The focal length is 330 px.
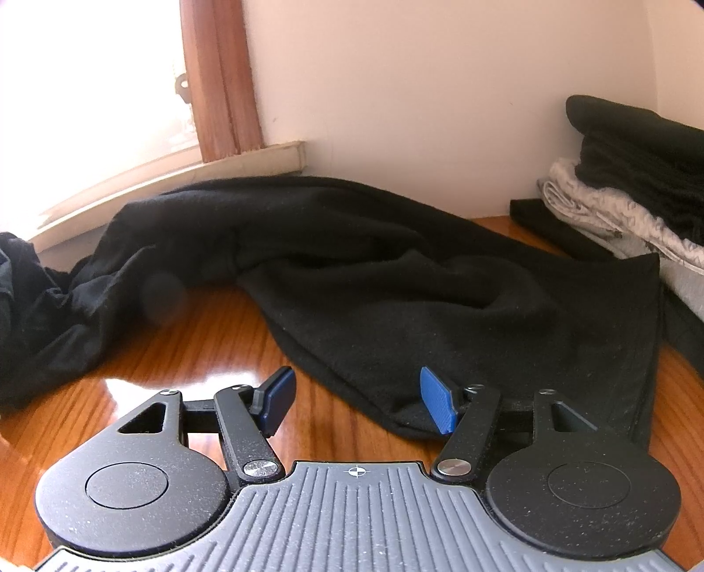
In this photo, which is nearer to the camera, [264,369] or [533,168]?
[264,369]

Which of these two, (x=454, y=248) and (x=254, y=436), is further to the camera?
(x=454, y=248)

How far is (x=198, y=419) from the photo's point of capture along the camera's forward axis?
0.268ft

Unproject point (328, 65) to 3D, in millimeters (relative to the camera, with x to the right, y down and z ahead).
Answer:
(-32, -260, 311)

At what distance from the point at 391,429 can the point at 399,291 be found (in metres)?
0.106

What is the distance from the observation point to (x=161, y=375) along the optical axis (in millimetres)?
186

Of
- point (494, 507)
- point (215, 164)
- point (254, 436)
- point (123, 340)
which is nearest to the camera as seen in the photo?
point (494, 507)

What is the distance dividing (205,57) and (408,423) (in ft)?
1.297

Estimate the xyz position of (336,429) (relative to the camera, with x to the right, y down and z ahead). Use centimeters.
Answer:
(-1.0, 6.4, 14.2)

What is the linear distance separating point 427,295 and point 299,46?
1.034 ft

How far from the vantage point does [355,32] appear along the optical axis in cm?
29.2

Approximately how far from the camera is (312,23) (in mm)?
282

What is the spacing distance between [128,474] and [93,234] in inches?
15.26

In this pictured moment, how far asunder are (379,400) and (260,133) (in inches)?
12.63

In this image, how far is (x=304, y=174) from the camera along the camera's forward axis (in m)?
0.366

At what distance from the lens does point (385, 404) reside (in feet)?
0.446

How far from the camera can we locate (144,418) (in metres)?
0.070

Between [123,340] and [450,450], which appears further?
[123,340]

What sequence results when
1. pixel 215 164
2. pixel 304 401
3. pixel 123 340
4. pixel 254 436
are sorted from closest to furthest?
pixel 254 436 < pixel 304 401 < pixel 123 340 < pixel 215 164

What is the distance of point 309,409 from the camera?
0.499 feet

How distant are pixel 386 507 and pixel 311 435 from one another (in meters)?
0.110

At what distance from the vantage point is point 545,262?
23.5 centimetres

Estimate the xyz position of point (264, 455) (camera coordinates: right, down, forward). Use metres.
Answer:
(-0.019, 0.034, 0.060)
